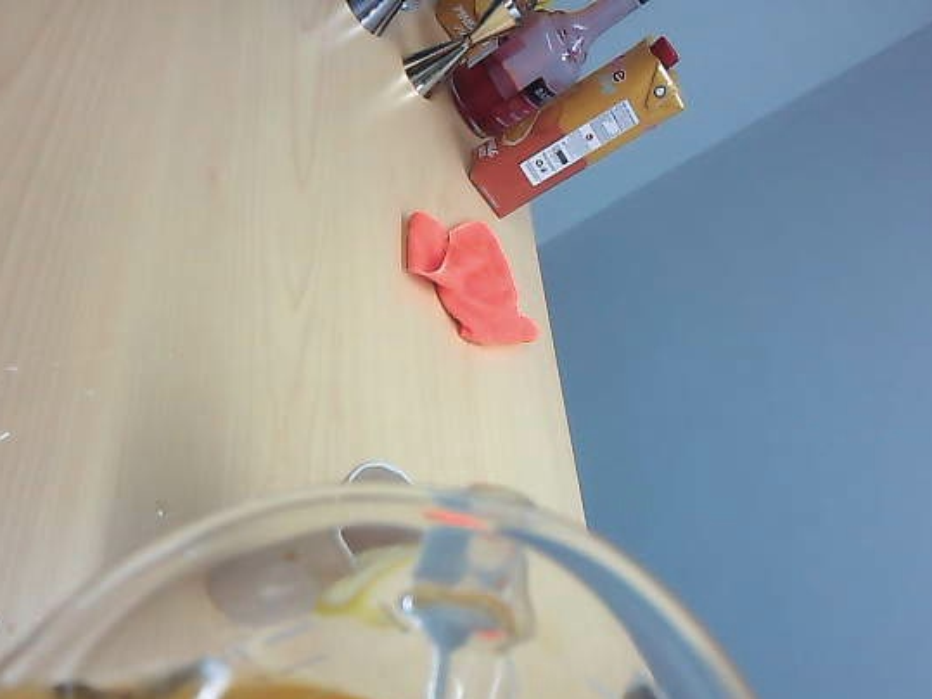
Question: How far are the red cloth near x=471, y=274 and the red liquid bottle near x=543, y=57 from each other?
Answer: 332 mm

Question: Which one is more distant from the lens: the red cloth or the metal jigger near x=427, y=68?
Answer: the metal jigger

